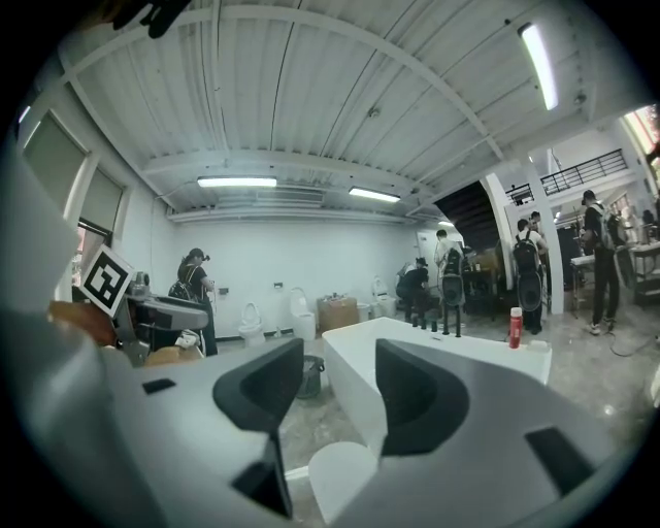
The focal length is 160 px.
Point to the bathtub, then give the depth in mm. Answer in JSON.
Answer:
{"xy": [353, 369], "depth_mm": 740}

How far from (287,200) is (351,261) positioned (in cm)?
208.3

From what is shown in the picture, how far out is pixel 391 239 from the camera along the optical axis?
4.549m

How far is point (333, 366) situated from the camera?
3.487 ft

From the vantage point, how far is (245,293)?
292.2cm

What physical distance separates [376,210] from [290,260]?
106.76 inches

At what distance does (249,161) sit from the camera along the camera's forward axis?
1.713 metres

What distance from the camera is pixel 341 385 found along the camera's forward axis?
92.0 centimetres

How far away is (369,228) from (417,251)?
1942 mm

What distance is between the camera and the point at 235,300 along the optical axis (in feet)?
9.248

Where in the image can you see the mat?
[339, 475]

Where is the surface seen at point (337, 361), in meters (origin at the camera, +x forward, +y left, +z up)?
(0.964, -0.009, -0.679)

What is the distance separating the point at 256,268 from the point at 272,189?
1.637 m

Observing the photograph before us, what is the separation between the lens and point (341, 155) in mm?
2138

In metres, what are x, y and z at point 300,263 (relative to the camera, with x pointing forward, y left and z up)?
(3.444, 0.799, -0.028)

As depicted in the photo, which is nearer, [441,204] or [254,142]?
[254,142]

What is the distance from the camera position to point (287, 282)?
3.269 metres

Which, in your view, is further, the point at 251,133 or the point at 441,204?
the point at 441,204
